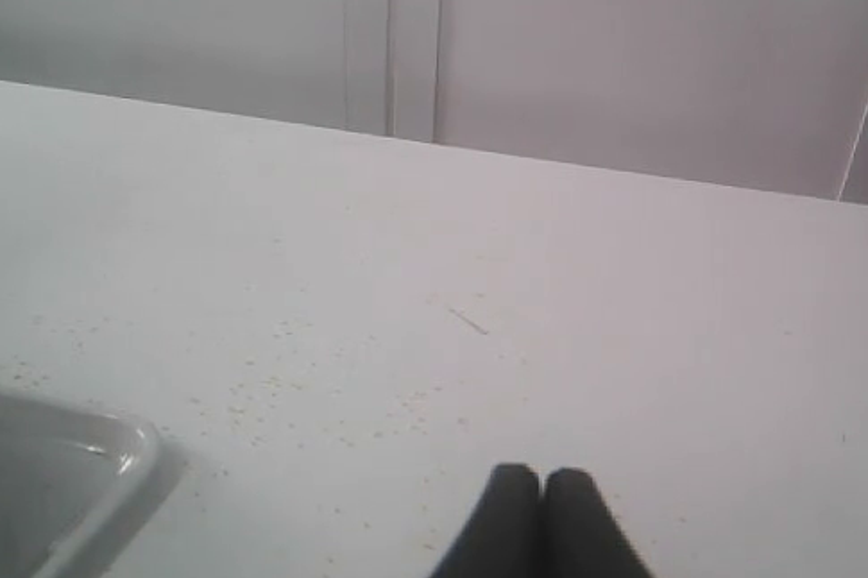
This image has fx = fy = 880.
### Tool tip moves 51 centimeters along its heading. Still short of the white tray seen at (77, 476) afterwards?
no

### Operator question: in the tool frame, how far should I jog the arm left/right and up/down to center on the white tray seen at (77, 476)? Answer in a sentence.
It's 19.0 centimeters to the left and 12.8 centimeters down in the gripper's frame.

